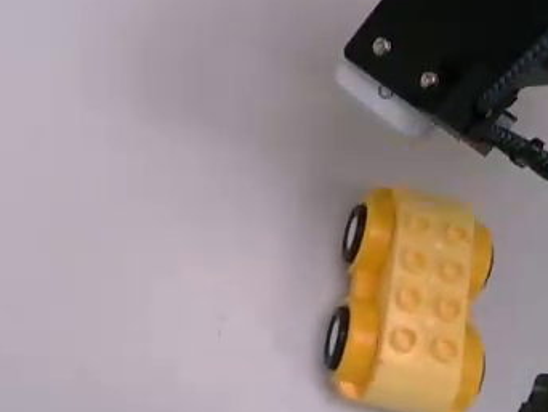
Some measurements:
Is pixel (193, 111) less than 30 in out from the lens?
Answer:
yes
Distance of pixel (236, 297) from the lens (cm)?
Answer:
28.6
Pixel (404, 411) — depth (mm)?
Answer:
261
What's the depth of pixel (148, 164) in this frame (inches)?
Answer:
11.9
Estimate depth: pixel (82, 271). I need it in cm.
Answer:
27.8
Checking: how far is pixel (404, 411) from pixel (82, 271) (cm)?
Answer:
15.0
